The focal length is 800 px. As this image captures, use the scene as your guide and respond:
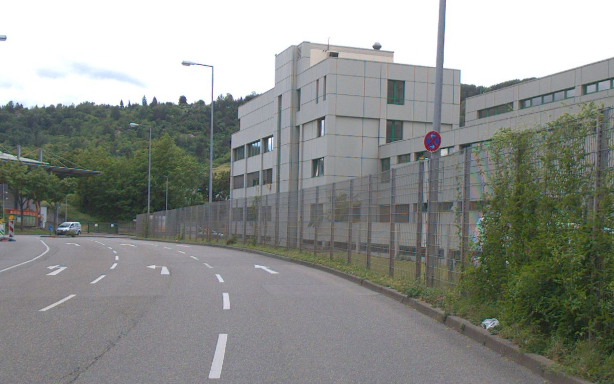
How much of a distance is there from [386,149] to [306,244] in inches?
1689

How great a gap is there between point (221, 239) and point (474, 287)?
37.9 m

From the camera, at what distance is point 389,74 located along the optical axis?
244 ft

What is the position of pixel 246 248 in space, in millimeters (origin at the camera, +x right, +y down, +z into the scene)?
(-3124, 2798, 41366)

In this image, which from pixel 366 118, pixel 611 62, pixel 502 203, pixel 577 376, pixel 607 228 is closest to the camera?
pixel 577 376

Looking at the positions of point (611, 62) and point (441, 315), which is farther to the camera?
point (611, 62)

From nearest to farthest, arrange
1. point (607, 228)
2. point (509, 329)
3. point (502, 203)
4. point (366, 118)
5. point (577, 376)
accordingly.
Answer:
1. point (577, 376)
2. point (607, 228)
3. point (509, 329)
4. point (502, 203)
5. point (366, 118)

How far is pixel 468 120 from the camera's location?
6832 cm

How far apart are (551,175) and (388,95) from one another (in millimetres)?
68743

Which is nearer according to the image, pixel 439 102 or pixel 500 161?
pixel 500 161

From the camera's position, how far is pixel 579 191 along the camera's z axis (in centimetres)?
897

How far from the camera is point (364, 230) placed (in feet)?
73.1

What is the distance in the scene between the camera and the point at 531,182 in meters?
10.6

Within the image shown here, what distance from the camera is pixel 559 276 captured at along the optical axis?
900 centimetres

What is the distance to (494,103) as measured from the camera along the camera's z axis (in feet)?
212

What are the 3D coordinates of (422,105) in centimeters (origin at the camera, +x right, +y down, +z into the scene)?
(1076, -773, 7530)

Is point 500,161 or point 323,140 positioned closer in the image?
point 500,161

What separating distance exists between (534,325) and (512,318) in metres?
0.47

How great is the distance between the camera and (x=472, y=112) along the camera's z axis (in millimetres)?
67654

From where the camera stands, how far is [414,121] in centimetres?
7498

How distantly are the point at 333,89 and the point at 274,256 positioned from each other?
133ft

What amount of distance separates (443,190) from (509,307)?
209 inches

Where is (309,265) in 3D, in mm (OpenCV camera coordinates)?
(71, 2378, 27132)
